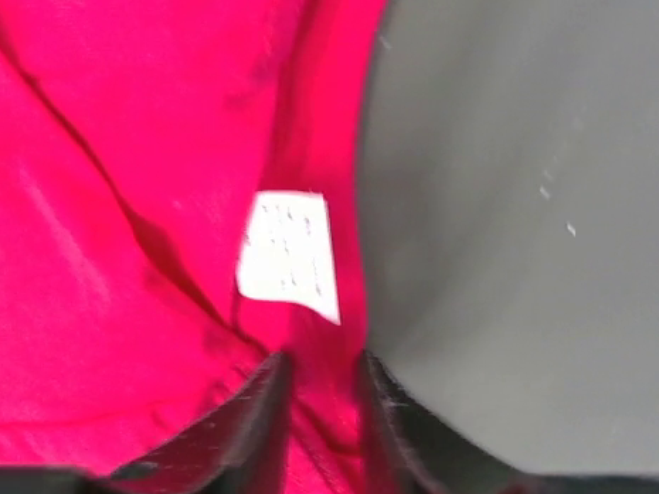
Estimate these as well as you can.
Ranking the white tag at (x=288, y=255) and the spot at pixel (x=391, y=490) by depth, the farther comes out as the white tag at (x=288, y=255).
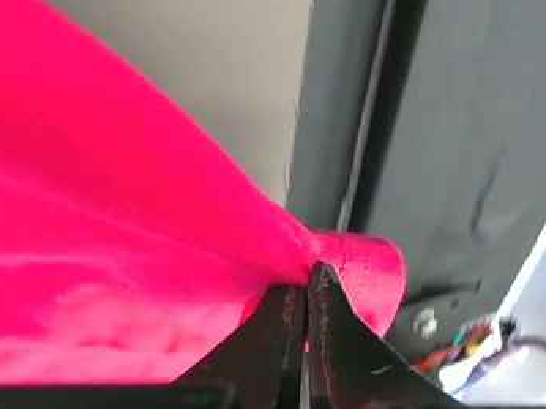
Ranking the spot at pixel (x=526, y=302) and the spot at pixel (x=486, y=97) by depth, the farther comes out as the spot at pixel (x=526, y=302).
